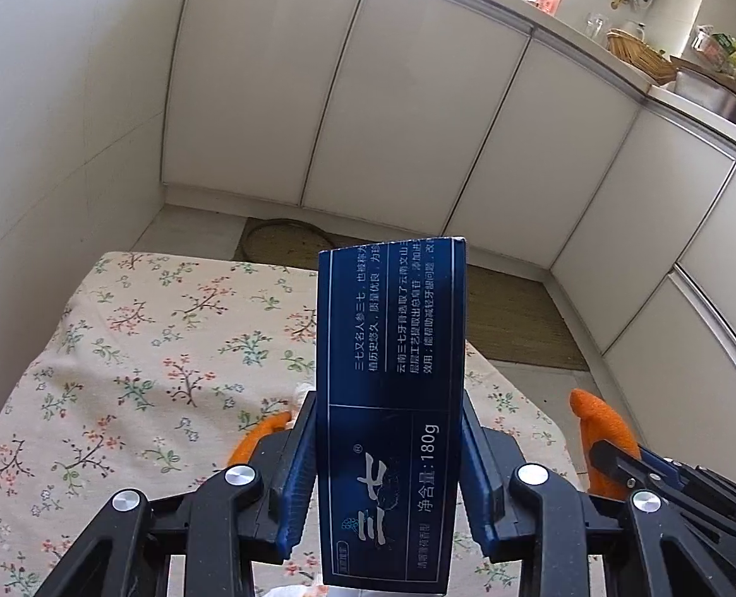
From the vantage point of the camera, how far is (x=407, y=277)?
103mm

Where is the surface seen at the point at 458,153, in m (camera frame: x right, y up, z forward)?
(0.227, 0.371, 0.929)

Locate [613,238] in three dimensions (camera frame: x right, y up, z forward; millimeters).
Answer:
(677, 170, 917)

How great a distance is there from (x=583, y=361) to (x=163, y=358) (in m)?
1.063

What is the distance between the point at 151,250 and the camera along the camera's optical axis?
86.3cm

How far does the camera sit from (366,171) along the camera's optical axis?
0.957m

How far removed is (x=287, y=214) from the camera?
1047 mm

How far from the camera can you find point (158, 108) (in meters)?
0.757

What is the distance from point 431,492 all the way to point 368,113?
2.966 feet

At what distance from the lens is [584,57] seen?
2.419ft

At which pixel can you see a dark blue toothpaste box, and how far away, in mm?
(390, 400), 101 mm

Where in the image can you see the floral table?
(137, 387)

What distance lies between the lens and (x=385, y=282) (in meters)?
0.105

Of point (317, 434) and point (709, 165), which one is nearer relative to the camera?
point (317, 434)

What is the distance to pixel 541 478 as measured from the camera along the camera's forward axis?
7.1 cm

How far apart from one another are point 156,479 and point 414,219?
0.931 m

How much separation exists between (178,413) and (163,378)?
36mm

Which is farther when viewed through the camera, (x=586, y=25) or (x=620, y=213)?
(x=586, y=25)
